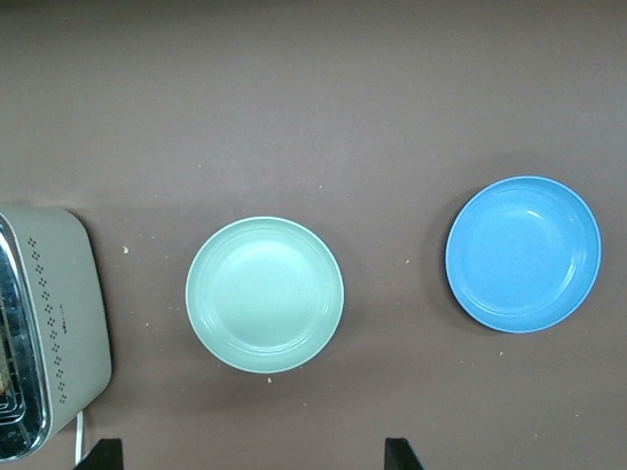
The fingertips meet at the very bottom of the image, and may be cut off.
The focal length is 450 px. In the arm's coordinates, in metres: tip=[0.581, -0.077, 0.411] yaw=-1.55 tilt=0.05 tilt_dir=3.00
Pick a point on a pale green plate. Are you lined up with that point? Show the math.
Pale green plate: at (265, 294)
Spot straight below the gripper: (278, 284)
Gap right in the picture ≈ -0.017 m
Gap up in the picture ≈ -0.012 m
Picture right, in the arm's axes = (cos(yaw), sin(yaw)) = (cos(-1.55), sin(-1.55)) = (0.021, -1.000)
Picture up, in the arm's axes = (-sin(yaw), cos(yaw)) = (1.000, 0.021)
Move = gap right * picture right + gap up * picture up = -0.017 * (0.021, -1.000) + (-0.012) * (1.000, 0.021) = (-0.012, 0.017) m
Goal = tip + move = (0.581, -0.077) + (-0.012, 0.017) = (0.569, -0.060) m
Distance to move = sqrt((-0.012)^2 + 0.017^2) = 0.021 m
Lined up (within 0.02 m)? 0.021 >= 0.02, so no
